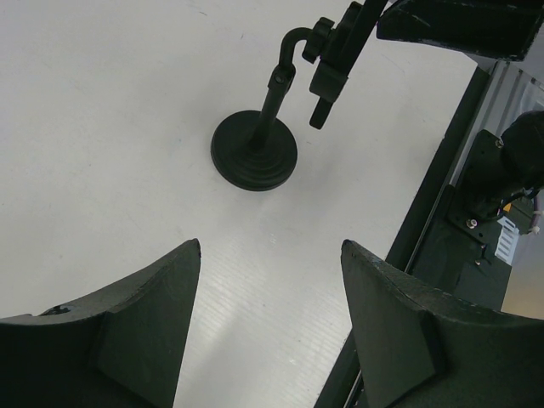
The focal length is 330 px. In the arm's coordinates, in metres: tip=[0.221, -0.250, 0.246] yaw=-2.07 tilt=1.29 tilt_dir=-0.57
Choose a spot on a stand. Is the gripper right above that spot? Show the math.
Stand: pixel (256, 155)
Where the gripper would land: (218, 306)
Offset right in the image ≈ 0.032 m
Offset up in the image ≈ 0.179 m
Image right, in the arm's axes = (cos(yaw), sin(yaw)) = (cos(-2.07), sin(-2.07)) = (-0.479, -0.878)
Image up, in the arm's axes = (-sin(yaw), cos(yaw)) = (0.878, -0.479)
Move = offset right × image right + offset up × image up = 0.032 × (-0.479, -0.878) + 0.179 × (0.878, -0.479) = (0.142, -0.114) m
Goal = tip + move = (0.221, -0.250) + (0.142, -0.114) = (0.363, -0.364) m
Distance to move = √(0.142² + (-0.114)²) = 0.182 m
Lined up (within 0.02 m)? 0.182 ≥ 0.02, so no
